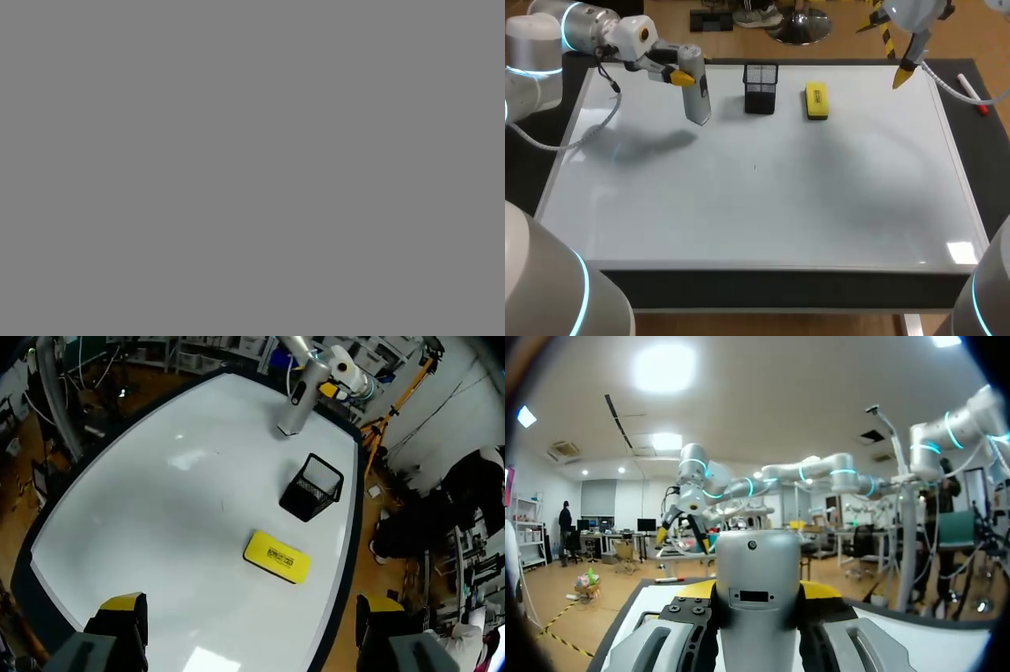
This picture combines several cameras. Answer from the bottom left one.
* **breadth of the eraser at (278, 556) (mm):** 54
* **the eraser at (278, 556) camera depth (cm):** 29.3
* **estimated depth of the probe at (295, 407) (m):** 0.322
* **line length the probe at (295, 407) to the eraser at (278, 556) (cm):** 29.0
